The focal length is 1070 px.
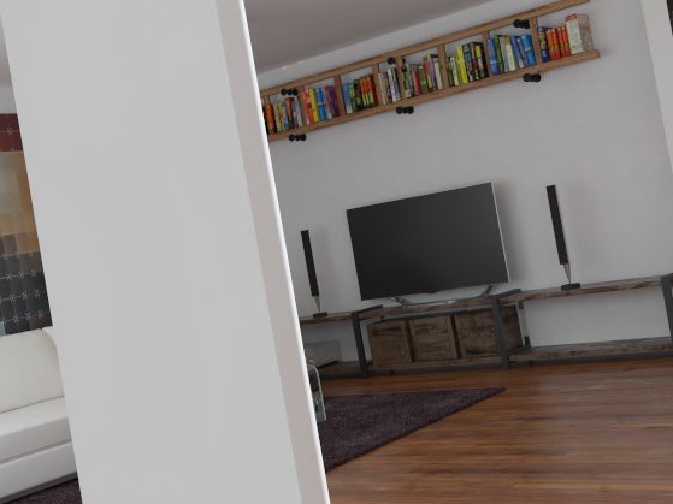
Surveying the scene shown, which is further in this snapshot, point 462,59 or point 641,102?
point 462,59

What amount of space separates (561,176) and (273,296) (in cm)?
515

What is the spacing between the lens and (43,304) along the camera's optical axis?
7.32 metres

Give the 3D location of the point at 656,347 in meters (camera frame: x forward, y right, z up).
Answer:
(6.78, 1.95, -0.58)

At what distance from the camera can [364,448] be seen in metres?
5.34

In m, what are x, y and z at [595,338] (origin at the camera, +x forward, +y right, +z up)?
(7.37, 1.72, -0.58)

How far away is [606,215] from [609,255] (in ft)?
0.86

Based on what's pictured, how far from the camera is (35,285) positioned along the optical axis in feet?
23.9

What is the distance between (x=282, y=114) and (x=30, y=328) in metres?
2.63

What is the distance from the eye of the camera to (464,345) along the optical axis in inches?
300

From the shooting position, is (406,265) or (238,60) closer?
(238,60)

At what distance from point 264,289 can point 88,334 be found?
0.65 m

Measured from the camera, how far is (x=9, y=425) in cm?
538

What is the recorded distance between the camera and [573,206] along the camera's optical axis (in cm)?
735

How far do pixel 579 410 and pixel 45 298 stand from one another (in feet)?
12.3

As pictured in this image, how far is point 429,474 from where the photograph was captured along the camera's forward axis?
4672 mm

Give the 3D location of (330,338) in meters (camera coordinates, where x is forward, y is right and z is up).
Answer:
(8.62, -0.05, -0.69)

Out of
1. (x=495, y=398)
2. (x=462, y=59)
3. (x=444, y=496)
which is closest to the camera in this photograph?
(x=444, y=496)

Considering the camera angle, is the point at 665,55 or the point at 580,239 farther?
the point at 580,239

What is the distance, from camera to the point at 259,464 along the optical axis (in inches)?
102

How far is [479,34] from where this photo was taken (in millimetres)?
7593

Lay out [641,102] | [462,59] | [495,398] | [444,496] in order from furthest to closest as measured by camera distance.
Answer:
[462,59] → [641,102] → [495,398] → [444,496]

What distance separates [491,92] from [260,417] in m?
5.40
